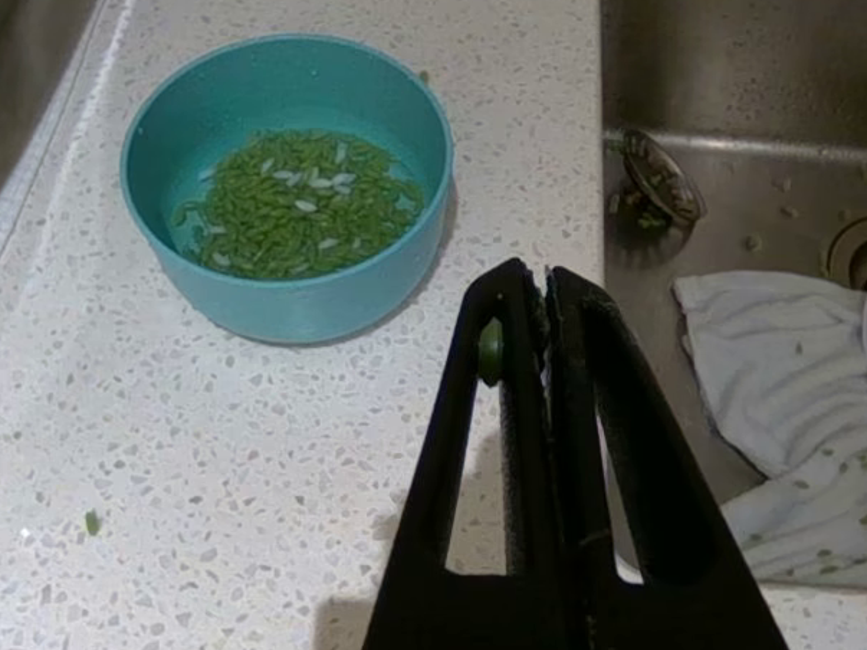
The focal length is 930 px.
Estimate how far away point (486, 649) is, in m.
0.076
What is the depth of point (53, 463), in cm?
31.3
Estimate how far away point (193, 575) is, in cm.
29.5
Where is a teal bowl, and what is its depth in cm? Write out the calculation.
Pixel: (291, 81)
Endpoints: (122, 189), (450, 189)
Span in pixels = 450 - 122 = 328 px
Physical span ≈ 11.5 cm
Depth = focal length × physical span / span in pixels = 930 × 11.5 / 328 = 32.6 cm
